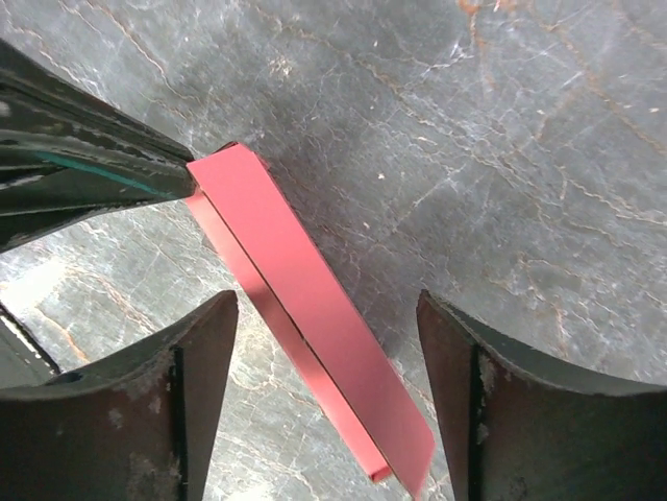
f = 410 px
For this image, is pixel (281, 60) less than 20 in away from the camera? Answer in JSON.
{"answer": true}
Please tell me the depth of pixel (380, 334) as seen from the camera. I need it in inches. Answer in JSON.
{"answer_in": 8.9}
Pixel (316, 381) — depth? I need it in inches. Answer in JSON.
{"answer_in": 5.4}
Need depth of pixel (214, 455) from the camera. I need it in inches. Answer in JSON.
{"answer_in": 9.8}
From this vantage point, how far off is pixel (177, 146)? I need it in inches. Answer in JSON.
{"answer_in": 4.6}
